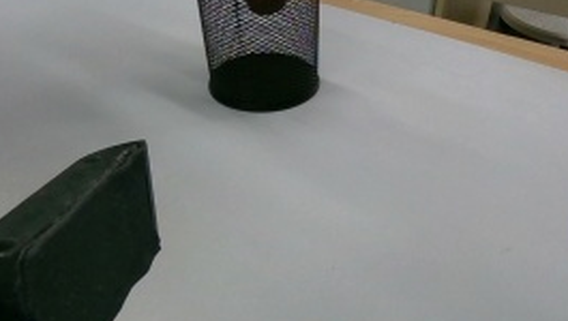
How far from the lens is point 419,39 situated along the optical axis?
0.42 m

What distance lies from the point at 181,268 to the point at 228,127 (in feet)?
0.38

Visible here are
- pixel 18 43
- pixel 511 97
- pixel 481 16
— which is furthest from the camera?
pixel 481 16

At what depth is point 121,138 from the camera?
30.7 centimetres

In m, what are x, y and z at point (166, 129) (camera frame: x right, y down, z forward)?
(-0.076, -0.021, 0.313)

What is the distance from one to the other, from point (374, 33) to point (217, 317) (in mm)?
317

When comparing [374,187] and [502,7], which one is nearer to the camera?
[374,187]

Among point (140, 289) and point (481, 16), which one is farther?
point (481, 16)

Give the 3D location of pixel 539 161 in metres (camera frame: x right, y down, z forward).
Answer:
(0.157, 0.001, 0.272)

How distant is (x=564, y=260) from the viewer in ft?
0.70

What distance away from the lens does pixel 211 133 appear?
0.31 m

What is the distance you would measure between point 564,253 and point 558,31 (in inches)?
71.86

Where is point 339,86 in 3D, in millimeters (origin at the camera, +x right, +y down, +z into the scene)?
(43, -57, 354)

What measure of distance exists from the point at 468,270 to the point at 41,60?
366 millimetres

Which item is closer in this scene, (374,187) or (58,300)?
(58,300)

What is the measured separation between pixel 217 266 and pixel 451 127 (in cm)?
18.0

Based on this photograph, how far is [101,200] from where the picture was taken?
0.252 ft

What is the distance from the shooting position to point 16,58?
40.3 cm

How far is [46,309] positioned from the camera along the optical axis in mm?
65

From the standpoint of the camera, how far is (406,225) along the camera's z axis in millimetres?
236

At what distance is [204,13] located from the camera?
30.4 cm

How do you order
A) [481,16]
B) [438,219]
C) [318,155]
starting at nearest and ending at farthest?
[438,219], [318,155], [481,16]
